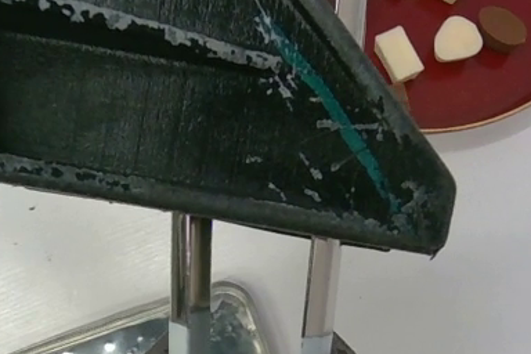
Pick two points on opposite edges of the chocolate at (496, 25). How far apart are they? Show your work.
True size ~ 3.7 cm
Edge pixels: (481, 10), (517, 46)
Apparent size = sqrt((517 - 481)**2 + (46 - 10)**2) = 51 px
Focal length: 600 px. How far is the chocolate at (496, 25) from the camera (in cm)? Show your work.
Depth = focal length * true size / apparent size = 600 * 3.7 / 51 = 43.5 cm
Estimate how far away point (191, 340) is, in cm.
10.6
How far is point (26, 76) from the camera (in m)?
0.083
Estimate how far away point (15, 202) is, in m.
0.415
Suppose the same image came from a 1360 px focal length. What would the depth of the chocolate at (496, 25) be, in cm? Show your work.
Depth = focal length * true size / apparent size = 1360 * 3.7 / 51 = 98.7 cm
